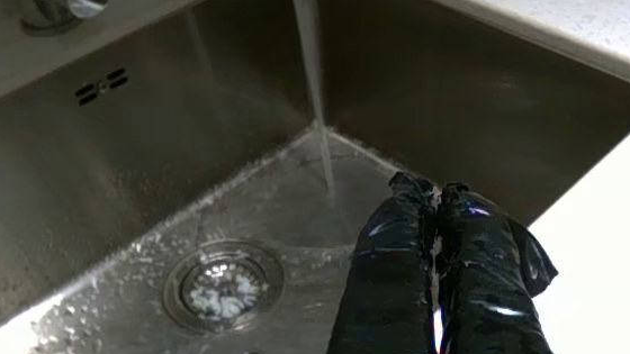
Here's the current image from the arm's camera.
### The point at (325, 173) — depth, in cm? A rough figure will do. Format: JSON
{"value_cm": 81}

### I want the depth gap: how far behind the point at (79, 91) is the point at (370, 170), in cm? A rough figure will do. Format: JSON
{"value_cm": 16}

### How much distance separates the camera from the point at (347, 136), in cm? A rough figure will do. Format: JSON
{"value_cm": 85}

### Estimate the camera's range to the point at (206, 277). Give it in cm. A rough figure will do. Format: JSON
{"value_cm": 71}

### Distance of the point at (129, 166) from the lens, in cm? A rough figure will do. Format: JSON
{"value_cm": 71}

